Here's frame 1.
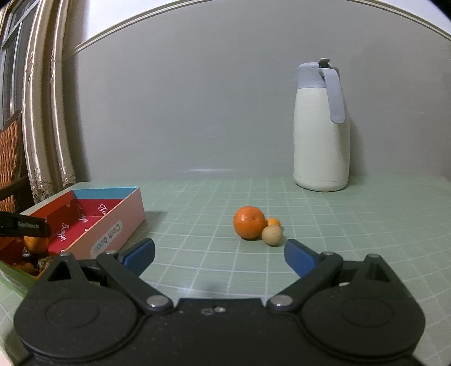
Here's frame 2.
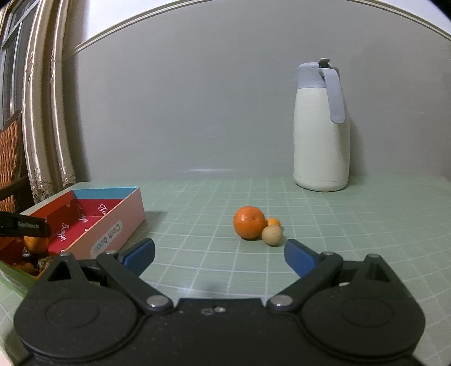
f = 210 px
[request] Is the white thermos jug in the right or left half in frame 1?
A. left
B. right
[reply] B.
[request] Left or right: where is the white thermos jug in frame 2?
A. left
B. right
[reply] B.
